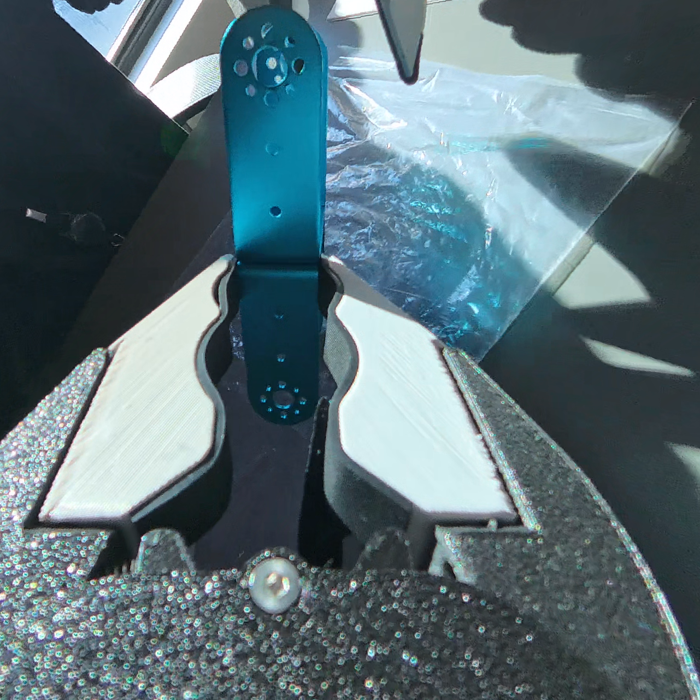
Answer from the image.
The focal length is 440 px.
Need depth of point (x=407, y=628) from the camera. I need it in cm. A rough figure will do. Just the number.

5

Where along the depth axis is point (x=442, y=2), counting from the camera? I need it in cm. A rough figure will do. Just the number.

22

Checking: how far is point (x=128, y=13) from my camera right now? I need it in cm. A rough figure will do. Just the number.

142

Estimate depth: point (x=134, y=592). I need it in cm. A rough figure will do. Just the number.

5

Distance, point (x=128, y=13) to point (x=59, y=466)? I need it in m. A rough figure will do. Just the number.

2.03

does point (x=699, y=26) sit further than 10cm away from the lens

Yes.

